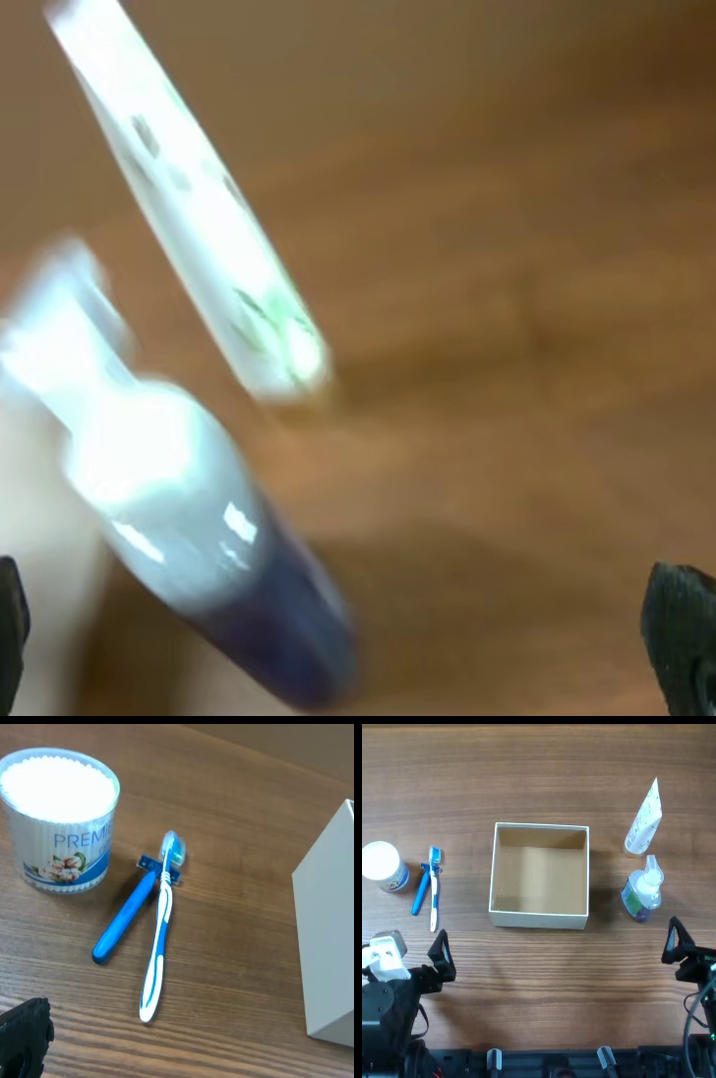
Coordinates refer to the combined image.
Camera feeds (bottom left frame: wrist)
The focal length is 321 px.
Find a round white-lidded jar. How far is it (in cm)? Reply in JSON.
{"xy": [59, 818], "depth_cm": 20.7}
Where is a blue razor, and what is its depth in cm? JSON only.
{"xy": [127, 913], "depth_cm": 24.9}
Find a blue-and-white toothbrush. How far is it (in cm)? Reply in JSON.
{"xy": [158, 936], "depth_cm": 24.7}
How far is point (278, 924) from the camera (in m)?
0.311
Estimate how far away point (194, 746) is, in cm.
50.6
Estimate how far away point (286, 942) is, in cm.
30.0
